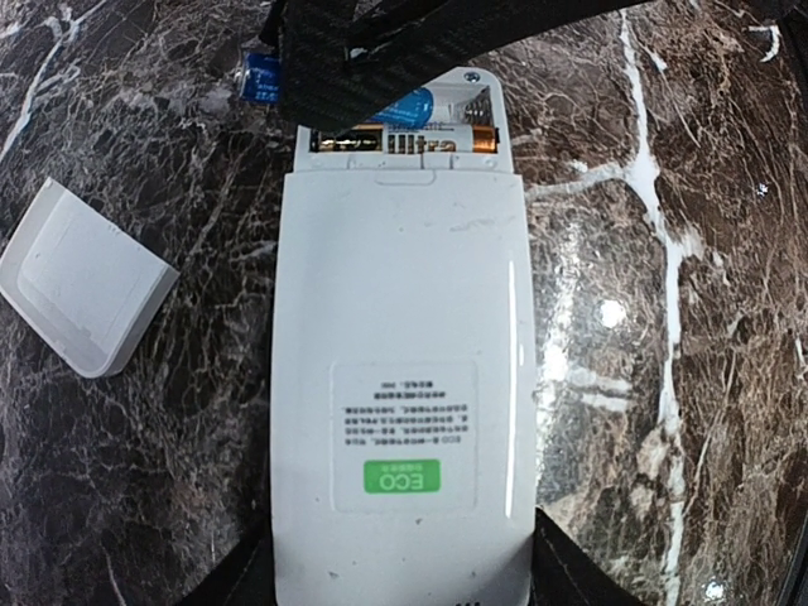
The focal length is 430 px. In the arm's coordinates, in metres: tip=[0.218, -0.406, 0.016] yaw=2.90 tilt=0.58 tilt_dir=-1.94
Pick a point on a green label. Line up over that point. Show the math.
Green label: at (402, 476)
Spot straight below the gripper: (403, 533)
Offset right in the picture ≈ -0.001 m
Offset up in the picture ≈ 0.018 m
Picture right, in the arm's axes = (cos(yaw), sin(yaw)) = (cos(2.90), sin(2.90)) = (-0.971, 0.239)
Picture up, in the arm's axes = (-sin(yaw), cos(yaw)) = (-0.239, -0.971)
Move = offset right × picture right + offset up × picture up = -0.001 × (-0.971, 0.239) + 0.018 × (-0.239, -0.971) = (-0.003, -0.018) m
Target = tip + move = (0.218, -0.406) + (-0.003, -0.018) = (0.215, -0.424) m
Distance to move = √((-0.003)² + (-0.018)²) = 0.018 m
Lined up already (within 0.02 m)? 0.018 < 0.02, so yes
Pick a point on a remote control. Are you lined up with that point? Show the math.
Remote control: at (398, 379)
Spot straight below the gripper: (403, 533)
Offset right in the picture ≈ -0.002 m
Offset up in the picture ≈ 0.038 m
Picture right, in the arm's axes = (cos(yaw), sin(yaw)) = (cos(2.90), sin(2.90)) = (-0.971, 0.239)
Picture up, in the arm's axes = (-sin(yaw), cos(yaw)) = (-0.239, -0.971)
Move = offset right × picture right + offset up × picture up = -0.002 × (-0.971, 0.239) + 0.038 × (-0.239, -0.971) = (-0.007, -0.037) m
Target = tip + move = (0.218, -0.406) + (-0.007, -0.037) = (0.211, -0.443) m
Distance to move = √((-0.007)² + (-0.037)²) = 0.038 m
Lined up (within 0.02 m)? 0.038 ≥ 0.02, so no
